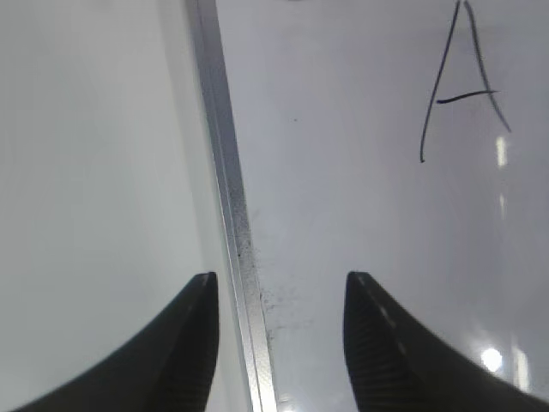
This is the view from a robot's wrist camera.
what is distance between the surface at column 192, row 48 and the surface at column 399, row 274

Around 21.0 centimeters.

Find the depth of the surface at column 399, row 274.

Depth: 30.8 centimeters.

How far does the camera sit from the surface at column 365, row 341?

The surface at column 365, row 341 sits about 9.7 centimeters away.

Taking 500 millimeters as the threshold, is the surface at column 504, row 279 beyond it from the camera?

no

